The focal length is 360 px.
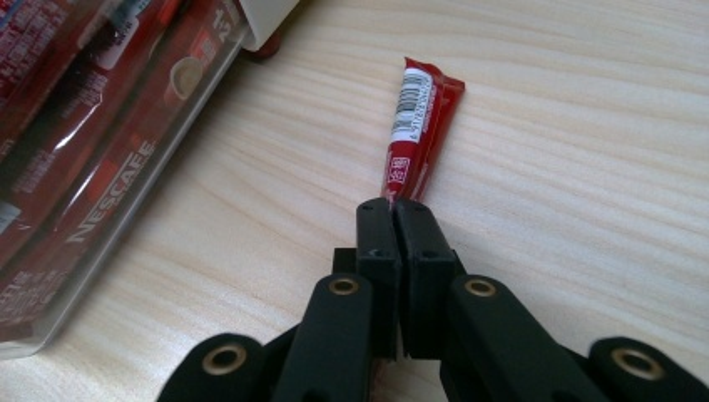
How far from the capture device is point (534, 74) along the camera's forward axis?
0.145 m

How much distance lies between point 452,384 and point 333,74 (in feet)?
0.415

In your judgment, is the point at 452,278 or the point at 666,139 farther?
the point at 666,139

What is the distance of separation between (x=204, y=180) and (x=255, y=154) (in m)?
0.022

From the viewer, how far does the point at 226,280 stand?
0.409ft

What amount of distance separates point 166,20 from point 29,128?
46 mm

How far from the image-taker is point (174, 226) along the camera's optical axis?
135mm

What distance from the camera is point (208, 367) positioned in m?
0.053

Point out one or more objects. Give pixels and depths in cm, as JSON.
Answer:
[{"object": "red sachet", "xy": [418, 126], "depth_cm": 11.3}]

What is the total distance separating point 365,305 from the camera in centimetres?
6.4

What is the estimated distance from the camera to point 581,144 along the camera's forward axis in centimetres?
13.1

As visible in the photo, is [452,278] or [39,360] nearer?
[452,278]

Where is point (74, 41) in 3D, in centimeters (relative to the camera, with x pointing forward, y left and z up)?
(8.9, 6.9, 3.9)

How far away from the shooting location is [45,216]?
10.1cm

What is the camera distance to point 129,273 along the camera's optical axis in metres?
0.129

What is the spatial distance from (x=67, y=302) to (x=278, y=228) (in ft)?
0.236

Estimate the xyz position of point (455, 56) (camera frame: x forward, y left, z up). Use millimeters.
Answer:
(152, -43, 61)

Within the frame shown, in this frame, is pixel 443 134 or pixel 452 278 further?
pixel 443 134
